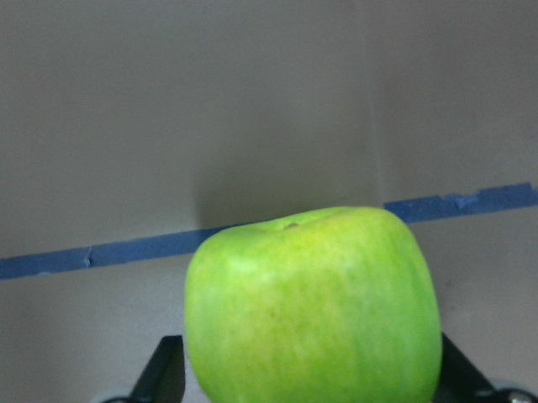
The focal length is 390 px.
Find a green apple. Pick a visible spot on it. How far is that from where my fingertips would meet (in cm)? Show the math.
Where the fingertips would meet: at (299, 342), depth ~ 16.0 cm
Green apple: at (311, 306), depth ~ 11.4 cm
Forward = object depth - fingertip depth = 11.4 - 16.0 = -4.6 cm
Right of the fingertips ~ 0.0 cm
Down from the fingertips ~ -2.7 cm
Total distance = sqrt(forward**2 + right**2 + down**2) = sqrt((-4.6)**2 + 0.0**2 + (-2.7)**2) = 5.3 cm
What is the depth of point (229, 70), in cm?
16.3
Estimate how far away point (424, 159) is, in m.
0.160
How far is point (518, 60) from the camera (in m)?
0.153
